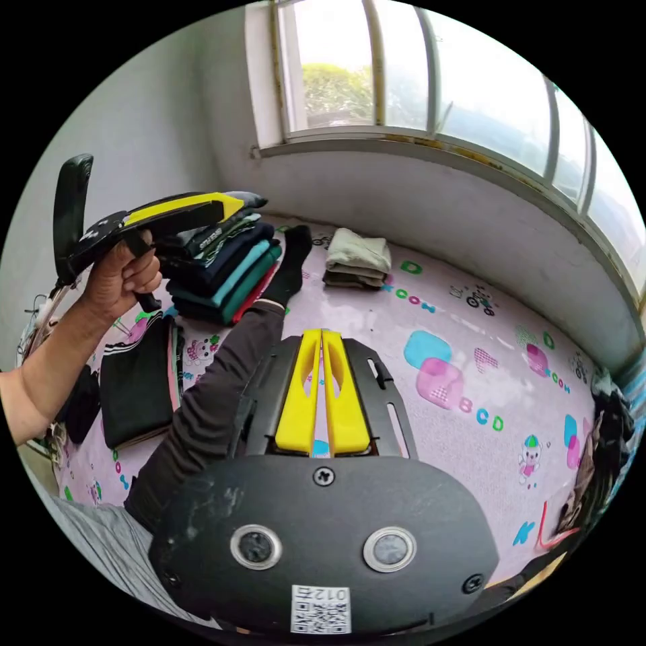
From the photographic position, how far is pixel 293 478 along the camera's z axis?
0.138 feet
